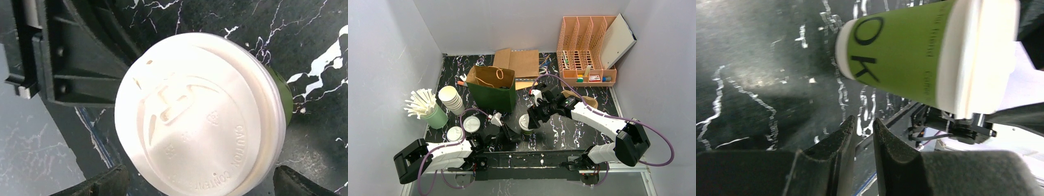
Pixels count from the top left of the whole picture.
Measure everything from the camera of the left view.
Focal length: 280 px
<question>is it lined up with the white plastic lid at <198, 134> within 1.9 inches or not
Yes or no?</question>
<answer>Yes.</answer>
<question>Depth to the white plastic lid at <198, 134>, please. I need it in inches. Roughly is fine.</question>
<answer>5 inches.</answer>
